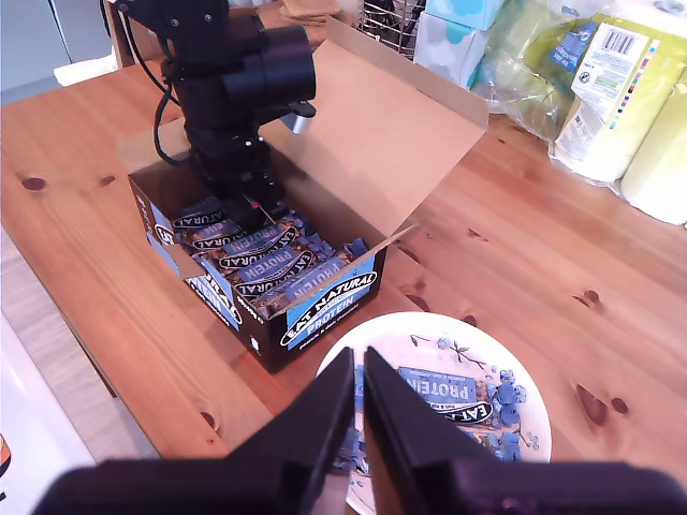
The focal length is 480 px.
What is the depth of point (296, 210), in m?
0.569
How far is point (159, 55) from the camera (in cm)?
83.5
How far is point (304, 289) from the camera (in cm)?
44.8
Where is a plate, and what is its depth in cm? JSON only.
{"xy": [415, 340], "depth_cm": 45.9}
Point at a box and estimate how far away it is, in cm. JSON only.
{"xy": [449, 48], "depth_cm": 73.3}
